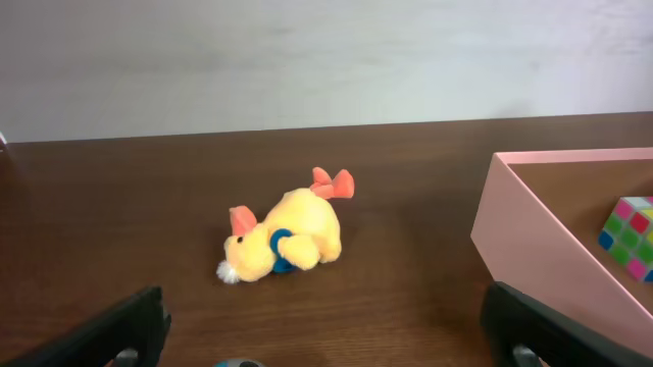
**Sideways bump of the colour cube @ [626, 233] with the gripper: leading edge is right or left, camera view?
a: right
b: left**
a: right

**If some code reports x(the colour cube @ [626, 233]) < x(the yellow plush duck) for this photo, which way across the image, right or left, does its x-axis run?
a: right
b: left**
b: left

